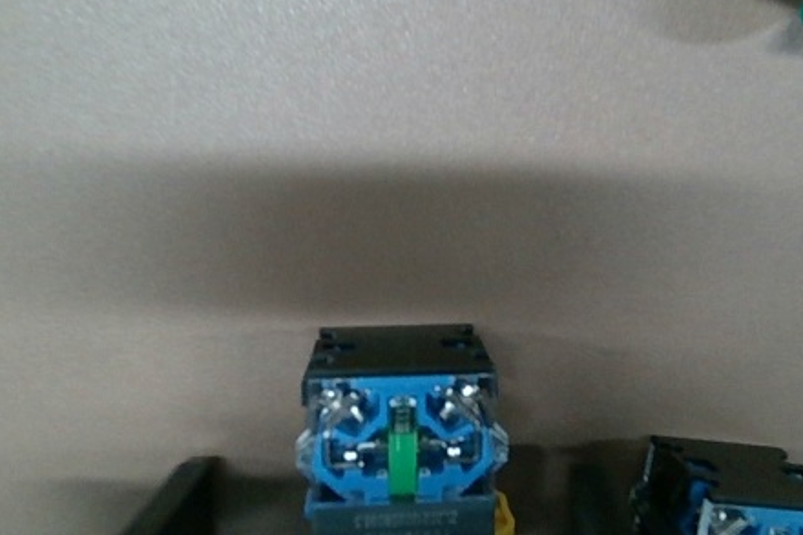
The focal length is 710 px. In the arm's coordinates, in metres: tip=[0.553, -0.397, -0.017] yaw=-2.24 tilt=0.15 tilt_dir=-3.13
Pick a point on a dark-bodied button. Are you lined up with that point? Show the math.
Dark-bodied button: pixel (395, 461)
Spot straight below the gripper: (392, 489)
Offset right in the picture: about 0.000 m
Offset up in the picture: about 0.029 m
Picture right, in the arm's axes = (cos(yaw), sin(yaw)) = (cos(-2.24), sin(-2.24)) = (-0.620, -0.784)
Picture up, in the arm's axes = (-sin(yaw), cos(yaw)) = (0.784, -0.620)
Move = offset right * picture right + offset up * picture up = 0.000 * (-0.620, -0.784) + 0.029 * (0.784, -0.620) = (0.023, -0.018) m
New position = tip + move = (0.553, -0.397) + (0.023, -0.018) = (0.576, -0.415) m
Length of the move = sqrt(0.023^2 + (-0.018)^2) = 0.029 m
Lined up (within 0.02 m)? 0.029 >= 0.02, so no
